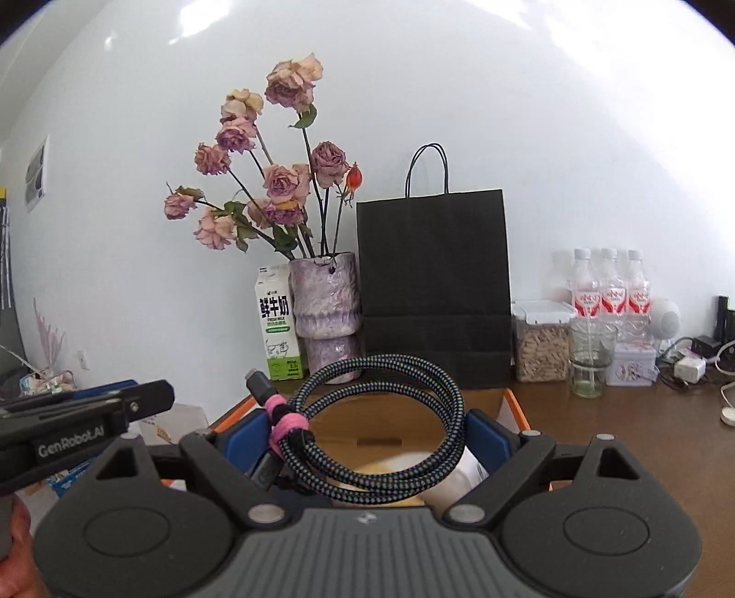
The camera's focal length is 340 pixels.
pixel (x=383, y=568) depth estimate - 4 cm
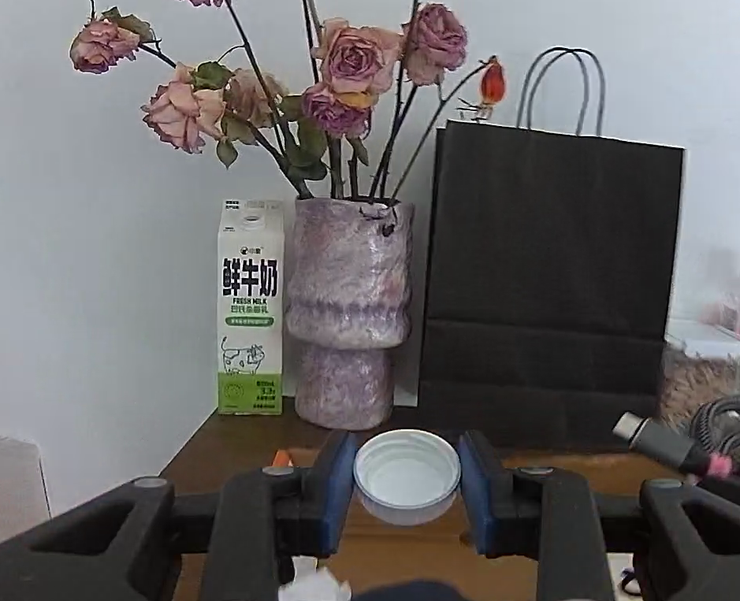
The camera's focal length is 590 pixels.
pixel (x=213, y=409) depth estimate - 76 cm
